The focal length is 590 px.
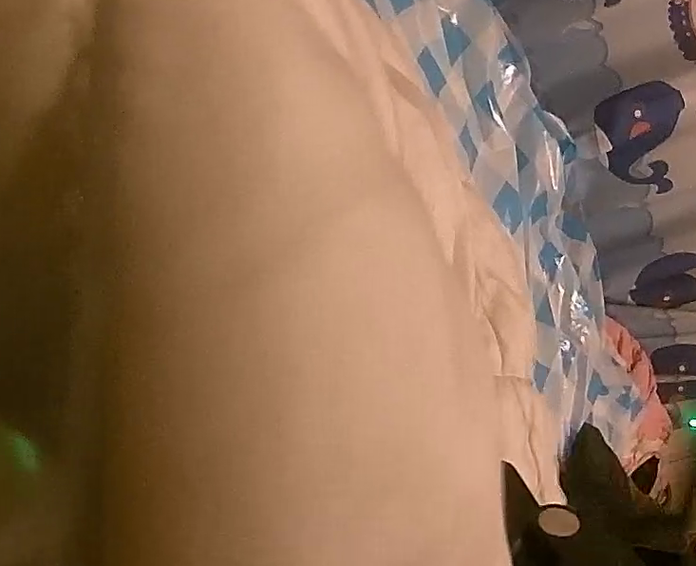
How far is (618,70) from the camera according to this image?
1.072 m

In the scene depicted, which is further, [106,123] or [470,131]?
[470,131]

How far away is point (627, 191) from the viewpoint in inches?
47.33

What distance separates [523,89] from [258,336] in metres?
0.895

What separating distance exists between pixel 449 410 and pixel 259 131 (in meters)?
0.036

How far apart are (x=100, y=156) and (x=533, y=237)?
86.4 cm

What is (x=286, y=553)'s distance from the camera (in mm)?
51

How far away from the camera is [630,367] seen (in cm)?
152.2

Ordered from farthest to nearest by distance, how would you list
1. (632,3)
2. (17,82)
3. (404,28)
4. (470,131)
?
(632,3)
(470,131)
(404,28)
(17,82)

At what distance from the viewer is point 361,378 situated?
0.184ft

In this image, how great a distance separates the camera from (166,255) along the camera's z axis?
5.1 centimetres

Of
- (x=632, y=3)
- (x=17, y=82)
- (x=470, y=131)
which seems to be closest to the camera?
(x=17, y=82)

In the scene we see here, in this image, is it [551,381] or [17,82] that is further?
[551,381]

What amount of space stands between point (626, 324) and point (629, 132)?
22.59 inches

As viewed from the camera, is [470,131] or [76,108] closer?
[76,108]

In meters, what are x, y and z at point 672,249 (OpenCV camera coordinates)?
(0.802, -0.070, 1.276)

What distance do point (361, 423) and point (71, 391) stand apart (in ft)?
0.097

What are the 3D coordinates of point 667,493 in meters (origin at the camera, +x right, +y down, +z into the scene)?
(1.124, 0.713, 1.702)

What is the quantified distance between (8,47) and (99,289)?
0.028m

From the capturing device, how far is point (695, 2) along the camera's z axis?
94.5 cm

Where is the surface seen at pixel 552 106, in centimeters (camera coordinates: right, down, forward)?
(44.4, -36.1, 115.4)

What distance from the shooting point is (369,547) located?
0.054 m

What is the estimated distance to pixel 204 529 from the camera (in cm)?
5.0
